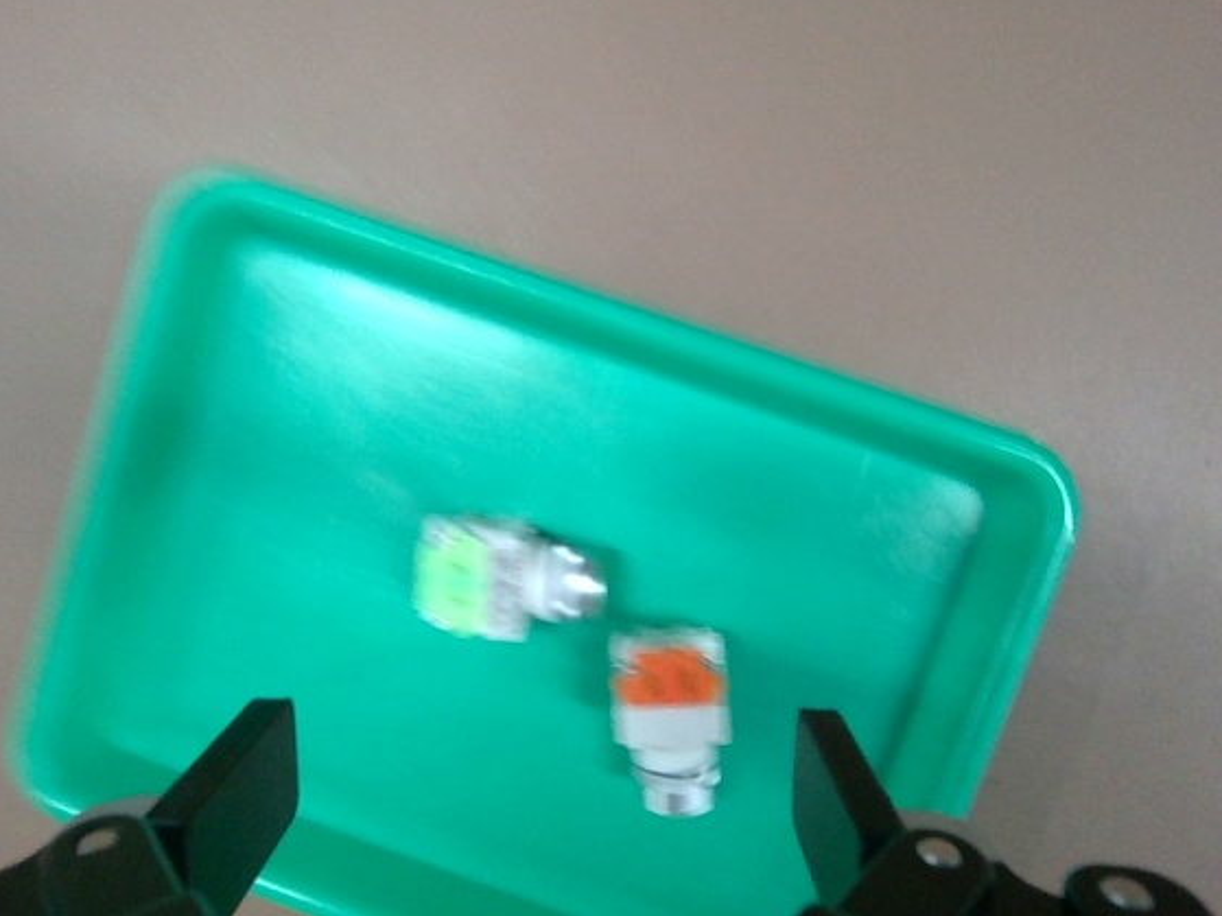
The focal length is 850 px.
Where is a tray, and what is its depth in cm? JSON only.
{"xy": [241, 429], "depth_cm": 32.5}
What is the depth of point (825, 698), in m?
0.320
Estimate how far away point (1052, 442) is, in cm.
30.7
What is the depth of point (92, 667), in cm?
32.6
